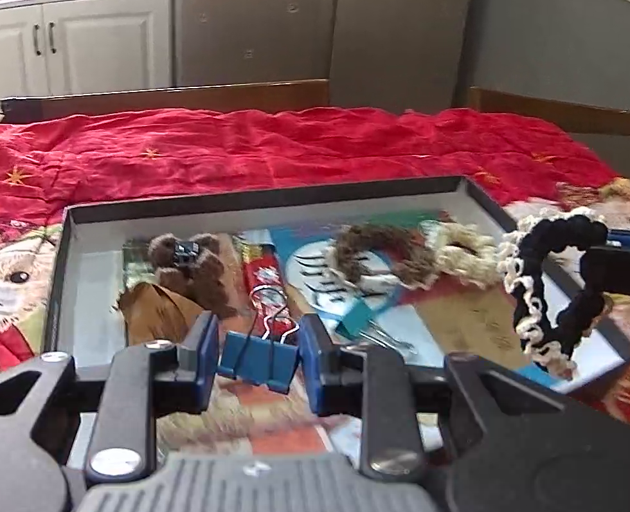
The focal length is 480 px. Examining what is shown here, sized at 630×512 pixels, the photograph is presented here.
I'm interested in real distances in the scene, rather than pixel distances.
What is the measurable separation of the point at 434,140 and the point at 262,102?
24.5 cm

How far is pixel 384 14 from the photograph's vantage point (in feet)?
4.266

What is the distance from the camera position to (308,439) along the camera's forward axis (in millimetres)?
225

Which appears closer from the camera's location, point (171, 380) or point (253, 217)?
point (171, 380)

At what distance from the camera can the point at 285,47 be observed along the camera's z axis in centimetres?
128.3

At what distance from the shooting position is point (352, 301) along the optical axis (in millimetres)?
307

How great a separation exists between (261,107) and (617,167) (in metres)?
0.531

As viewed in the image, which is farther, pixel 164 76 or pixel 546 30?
pixel 164 76

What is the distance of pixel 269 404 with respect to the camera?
0.238m

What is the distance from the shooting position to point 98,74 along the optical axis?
58.16 inches

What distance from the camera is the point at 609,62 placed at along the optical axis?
984 millimetres

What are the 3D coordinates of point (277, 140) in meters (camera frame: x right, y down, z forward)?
(-0.038, -0.120, 0.488)

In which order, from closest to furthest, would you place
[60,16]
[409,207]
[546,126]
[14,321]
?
1. [14,321]
2. [409,207]
3. [546,126]
4. [60,16]

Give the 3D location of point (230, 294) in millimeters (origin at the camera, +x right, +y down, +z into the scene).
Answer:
(-53, 25, 297)

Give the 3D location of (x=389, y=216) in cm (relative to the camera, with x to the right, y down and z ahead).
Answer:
(6.0, -3.1, 38.2)

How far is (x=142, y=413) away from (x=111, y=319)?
21.3cm

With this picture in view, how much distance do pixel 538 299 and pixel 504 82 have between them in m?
1.430

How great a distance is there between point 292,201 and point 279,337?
0.122 metres

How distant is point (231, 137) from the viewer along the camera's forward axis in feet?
1.570

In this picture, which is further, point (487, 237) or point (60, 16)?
point (60, 16)

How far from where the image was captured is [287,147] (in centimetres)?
48.2

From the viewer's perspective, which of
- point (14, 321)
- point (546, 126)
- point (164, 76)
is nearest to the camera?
point (14, 321)

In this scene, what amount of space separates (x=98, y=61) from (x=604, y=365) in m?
1.689
